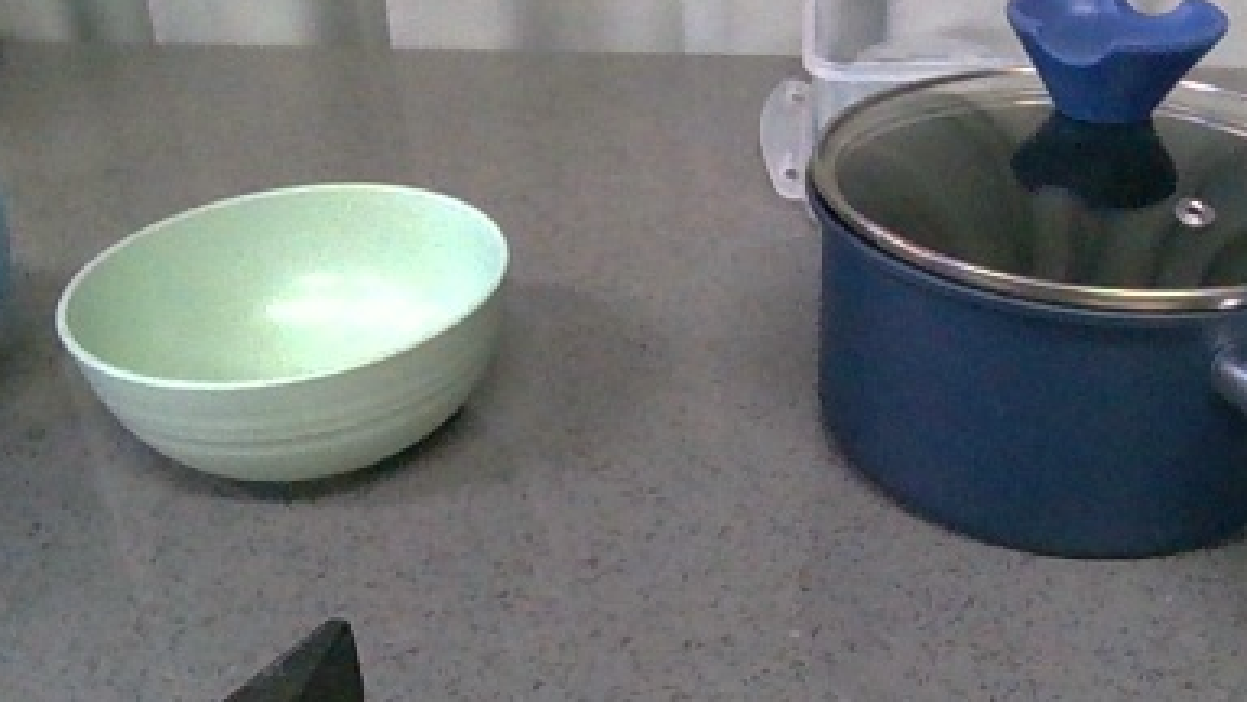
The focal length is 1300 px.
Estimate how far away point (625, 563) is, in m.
0.369
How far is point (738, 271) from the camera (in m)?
0.528
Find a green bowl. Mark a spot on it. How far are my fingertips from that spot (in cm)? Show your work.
Where the fingertips would meet: at (863, 657), depth ≈ 10.0 cm
Green bowl: at (287, 333), depth ≈ 45.5 cm
Forward = object depth - fingertip depth = 45.5 - 10.0 = 35.5 cm
Right of the fingertips ≈ -17.5 cm
Down from the fingertips ≈ -3.4 cm
Distance = √(forward² + right² + down²) = √(35.5² + (-17.5)² + (-3.4)²) = 39.7 cm
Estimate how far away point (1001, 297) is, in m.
0.324
